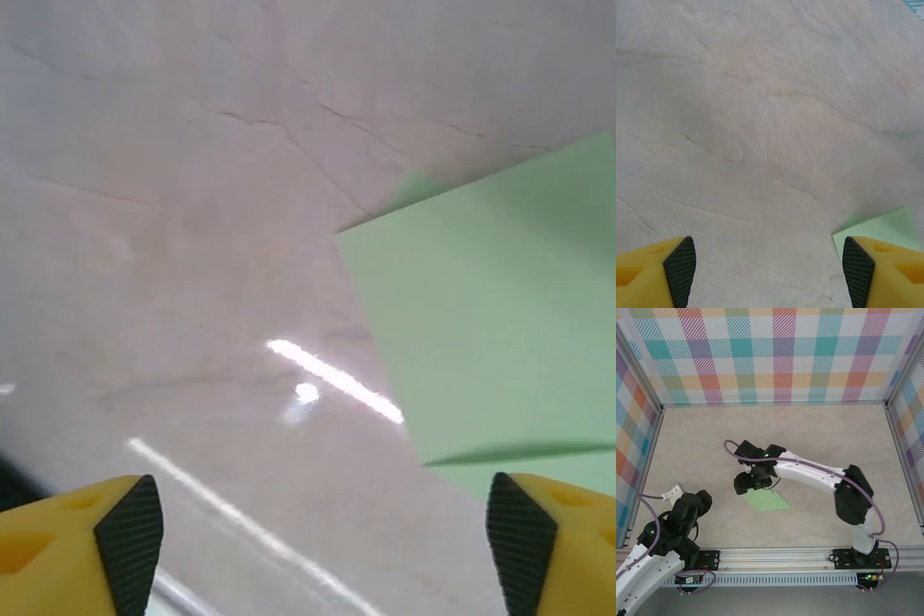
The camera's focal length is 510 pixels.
How far is the paper located at (x=515, y=322) laterally from where the fingertips are? Round it. Close to 7 cm to the right.
would 7 cm of forward travel leave the gripper short of the paper located at (x=515, y=322)
Yes or no? yes
